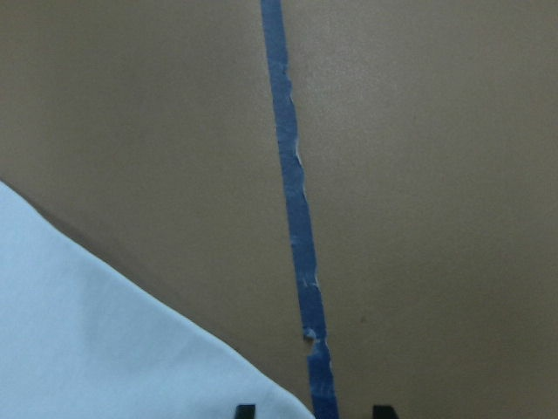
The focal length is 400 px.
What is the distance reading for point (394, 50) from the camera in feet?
0.632

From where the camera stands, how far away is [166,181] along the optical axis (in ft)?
0.619

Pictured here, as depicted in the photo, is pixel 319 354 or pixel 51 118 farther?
pixel 51 118

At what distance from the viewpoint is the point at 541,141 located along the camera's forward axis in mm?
180

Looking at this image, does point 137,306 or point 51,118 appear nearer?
point 137,306

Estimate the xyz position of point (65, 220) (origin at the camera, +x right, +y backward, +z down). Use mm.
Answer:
(-100, -189, 6)

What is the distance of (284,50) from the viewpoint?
0.646ft

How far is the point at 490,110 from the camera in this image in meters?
0.184

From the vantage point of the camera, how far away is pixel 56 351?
0.581 ft

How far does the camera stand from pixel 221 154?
0.621 ft

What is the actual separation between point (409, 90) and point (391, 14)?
1.60 inches

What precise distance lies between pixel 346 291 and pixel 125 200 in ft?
0.359

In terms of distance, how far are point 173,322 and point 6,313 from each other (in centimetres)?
7.8

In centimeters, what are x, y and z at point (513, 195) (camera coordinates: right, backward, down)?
(10.2, -17.6, -0.5)

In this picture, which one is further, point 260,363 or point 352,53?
point 352,53

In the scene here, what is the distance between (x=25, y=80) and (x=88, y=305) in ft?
0.391

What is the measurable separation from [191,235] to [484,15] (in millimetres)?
174

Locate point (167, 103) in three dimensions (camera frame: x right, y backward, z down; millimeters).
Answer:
(-55, -196, -51)

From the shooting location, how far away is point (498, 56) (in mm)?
188

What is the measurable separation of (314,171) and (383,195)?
1.28 inches

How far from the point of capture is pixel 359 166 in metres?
0.183
